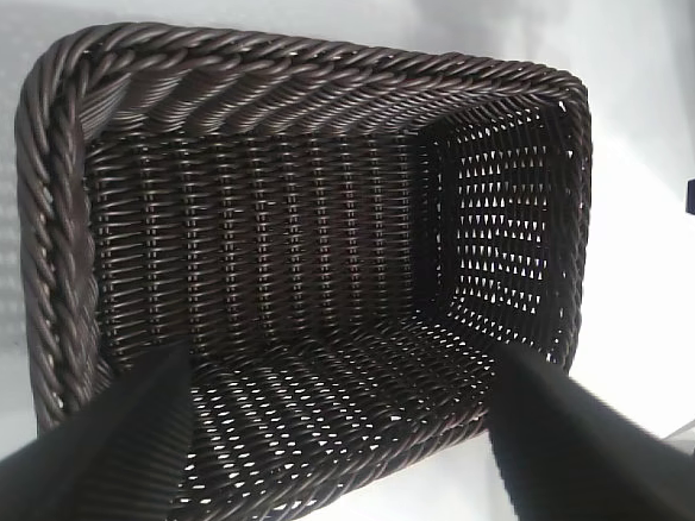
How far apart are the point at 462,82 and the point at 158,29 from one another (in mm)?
133

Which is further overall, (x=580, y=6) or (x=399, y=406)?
(x=580, y=6)

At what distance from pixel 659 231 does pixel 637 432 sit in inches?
22.18

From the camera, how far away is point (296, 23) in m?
0.33

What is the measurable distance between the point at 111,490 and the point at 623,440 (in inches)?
2.69

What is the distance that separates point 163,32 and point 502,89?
0.16 meters

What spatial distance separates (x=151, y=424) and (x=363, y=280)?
10.93 inches

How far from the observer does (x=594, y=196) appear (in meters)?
0.52

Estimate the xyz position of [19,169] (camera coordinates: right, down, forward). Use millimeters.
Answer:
(-95, -26, 179)

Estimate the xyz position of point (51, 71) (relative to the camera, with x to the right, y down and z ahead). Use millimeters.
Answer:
(-85, -54, 176)

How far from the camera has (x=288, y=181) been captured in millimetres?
330

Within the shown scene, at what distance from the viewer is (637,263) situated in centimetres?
57.4

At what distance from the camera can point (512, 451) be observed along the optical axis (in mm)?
114

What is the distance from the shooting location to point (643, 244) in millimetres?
576

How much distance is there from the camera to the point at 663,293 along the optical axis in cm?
61.0

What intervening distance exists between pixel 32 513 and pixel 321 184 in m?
0.29

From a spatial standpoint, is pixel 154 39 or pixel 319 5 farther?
pixel 319 5

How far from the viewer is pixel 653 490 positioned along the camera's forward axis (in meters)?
0.07

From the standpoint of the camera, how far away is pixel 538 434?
104mm

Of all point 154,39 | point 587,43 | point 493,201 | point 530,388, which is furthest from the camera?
point 587,43

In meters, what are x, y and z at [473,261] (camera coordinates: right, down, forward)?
(0.077, 0.000, 0.379)

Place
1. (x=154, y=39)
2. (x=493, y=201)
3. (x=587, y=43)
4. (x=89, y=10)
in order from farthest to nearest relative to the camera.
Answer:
(x=587, y=43) > (x=493, y=201) > (x=89, y=10) > (x=154, y=39)

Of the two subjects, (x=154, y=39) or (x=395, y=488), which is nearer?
(x=154, y=39)
